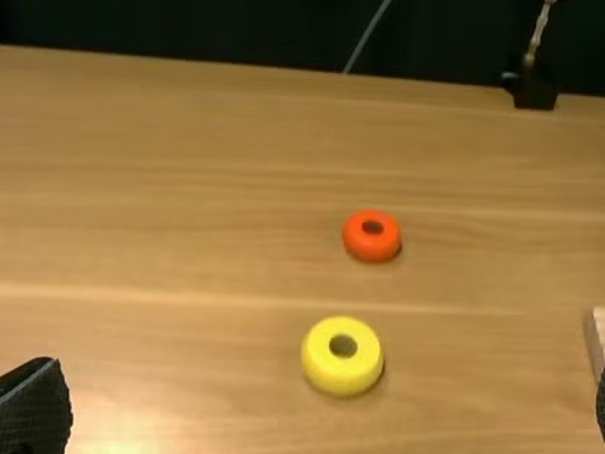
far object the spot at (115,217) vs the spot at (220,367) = The spot at (115,217).
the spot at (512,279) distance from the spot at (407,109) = 0.247 metres.
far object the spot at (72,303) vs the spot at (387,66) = The spot at (387,66).
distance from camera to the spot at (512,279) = 0.412 metres.
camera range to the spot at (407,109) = 0.592 metres.
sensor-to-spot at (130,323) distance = 0.357 metres.
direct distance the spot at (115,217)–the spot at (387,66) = 0.448 metres.
